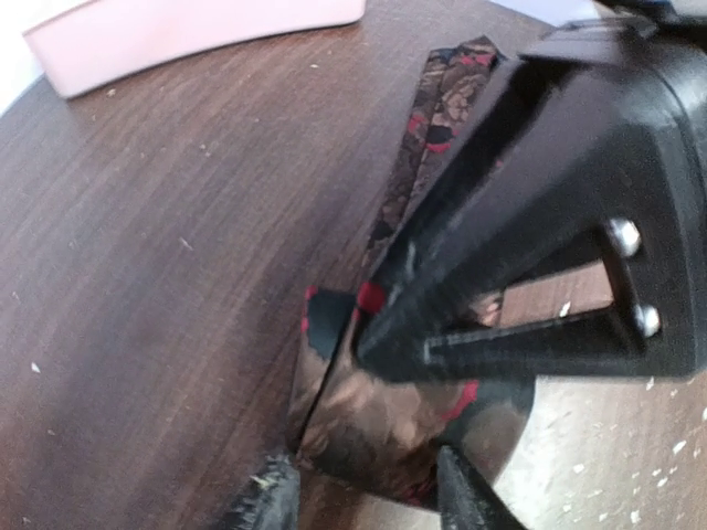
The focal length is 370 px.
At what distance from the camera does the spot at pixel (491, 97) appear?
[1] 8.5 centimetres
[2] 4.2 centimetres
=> [1] 8.5 centimetres
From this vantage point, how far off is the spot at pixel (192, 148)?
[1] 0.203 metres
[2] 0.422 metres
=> [1] 0.203 metres
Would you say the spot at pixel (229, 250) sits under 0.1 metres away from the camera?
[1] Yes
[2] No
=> [2] No
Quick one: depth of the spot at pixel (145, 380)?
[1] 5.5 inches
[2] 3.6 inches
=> [1] 5.5 inches
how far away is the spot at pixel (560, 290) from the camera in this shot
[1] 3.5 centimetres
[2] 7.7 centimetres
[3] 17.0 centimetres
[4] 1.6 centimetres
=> [3] 17.0 centimetres
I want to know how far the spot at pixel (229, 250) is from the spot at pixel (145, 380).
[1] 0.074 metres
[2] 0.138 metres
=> [1] 0.074 metres
